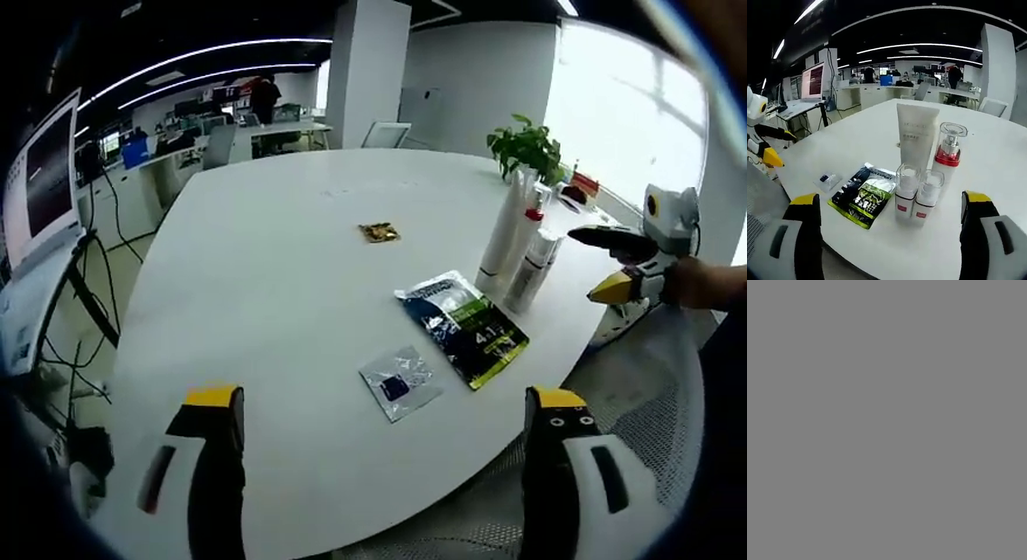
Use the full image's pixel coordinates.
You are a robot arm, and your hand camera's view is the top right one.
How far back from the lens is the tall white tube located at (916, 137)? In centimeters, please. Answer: approx. 17.4 centimeters
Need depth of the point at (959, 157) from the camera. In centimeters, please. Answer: approx. 14.8 centimeters
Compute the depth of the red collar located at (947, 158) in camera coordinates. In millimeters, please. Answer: approx. 152 millimeters
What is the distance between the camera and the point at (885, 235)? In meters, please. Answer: approx. 0.169 meters
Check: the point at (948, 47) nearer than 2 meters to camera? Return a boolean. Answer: false
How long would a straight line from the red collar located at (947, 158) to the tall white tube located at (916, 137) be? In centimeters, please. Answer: approx. 5.4 centimeters
